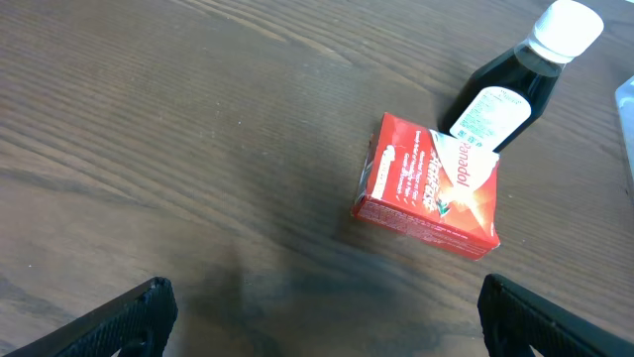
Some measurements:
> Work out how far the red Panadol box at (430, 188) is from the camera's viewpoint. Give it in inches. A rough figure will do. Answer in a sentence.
Relative to the camera, the red Panadol box at (430, 188) sits at a depth of 8 in.
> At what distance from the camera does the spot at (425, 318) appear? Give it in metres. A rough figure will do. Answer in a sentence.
From the viewpoint of this photo, the spot at (425, 318) is 0.19 m away.
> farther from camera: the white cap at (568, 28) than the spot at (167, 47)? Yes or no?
no
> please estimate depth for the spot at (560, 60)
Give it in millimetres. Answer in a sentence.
Along the camera's viewing axis, the spot at (560, 60) is 182 mm out.
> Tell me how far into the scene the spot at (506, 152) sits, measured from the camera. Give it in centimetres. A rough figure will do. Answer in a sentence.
Seen from the camera, the spot at (506, 152) lies at a depth of 27 cm.
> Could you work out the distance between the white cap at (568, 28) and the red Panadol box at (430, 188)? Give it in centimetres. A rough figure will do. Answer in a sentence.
The actual distance between the white cap at (568, 28) and the red Panadol box at (430, 188) is close to 11 cm.
